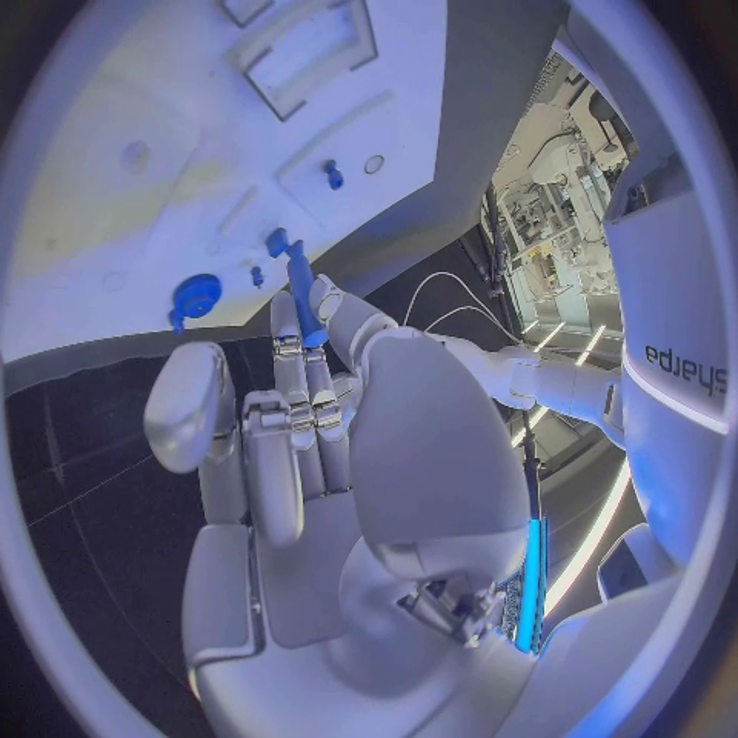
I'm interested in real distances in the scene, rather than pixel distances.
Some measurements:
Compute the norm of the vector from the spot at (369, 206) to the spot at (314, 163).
About 0.124 m
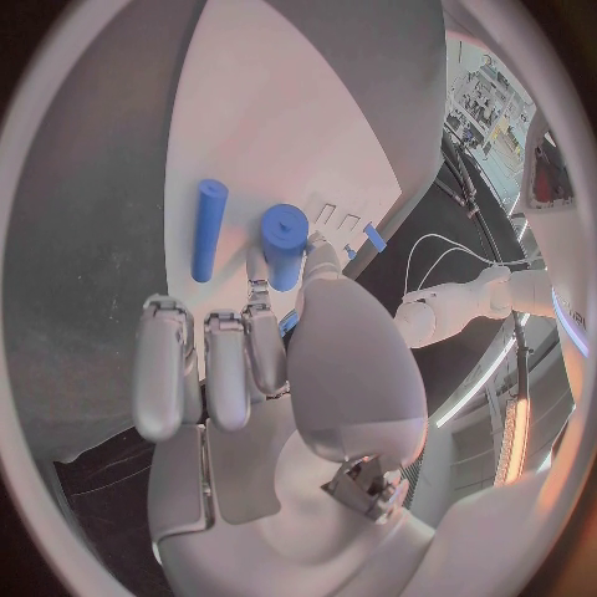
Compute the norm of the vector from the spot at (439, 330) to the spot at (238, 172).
About 0.458 m
